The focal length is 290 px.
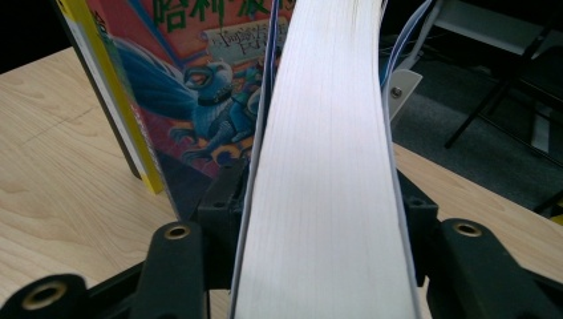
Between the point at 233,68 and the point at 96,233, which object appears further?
the point at 96,233

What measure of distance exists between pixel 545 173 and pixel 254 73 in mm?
1641

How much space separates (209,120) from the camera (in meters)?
0.252

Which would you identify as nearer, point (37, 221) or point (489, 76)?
point (37, 221)

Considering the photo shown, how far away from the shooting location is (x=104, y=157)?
0.354 m

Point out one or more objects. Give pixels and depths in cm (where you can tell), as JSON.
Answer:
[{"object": "metal bookend", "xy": [405, 85], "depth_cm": 23.4}, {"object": "blue book", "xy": [325, 165]}, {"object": "colourful illustrated book", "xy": [199, 100], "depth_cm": 23.3}]

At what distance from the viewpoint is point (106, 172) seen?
0.341 metres

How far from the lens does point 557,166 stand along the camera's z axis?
4.435ft

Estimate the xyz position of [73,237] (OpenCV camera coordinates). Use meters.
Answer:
(-0.209, 0.078, 0.289)

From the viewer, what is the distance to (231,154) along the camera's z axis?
29.5 centimetres

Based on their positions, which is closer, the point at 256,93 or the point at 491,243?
the point at 491,243

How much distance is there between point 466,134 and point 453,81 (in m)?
0.463

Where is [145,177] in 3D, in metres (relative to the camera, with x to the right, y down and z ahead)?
(-0.143, 0.019, 0.303)

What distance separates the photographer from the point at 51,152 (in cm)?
35.1

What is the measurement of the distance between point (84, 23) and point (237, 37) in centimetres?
9.8

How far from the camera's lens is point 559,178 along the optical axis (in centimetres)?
130.5

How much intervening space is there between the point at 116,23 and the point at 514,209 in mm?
462

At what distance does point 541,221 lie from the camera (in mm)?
357
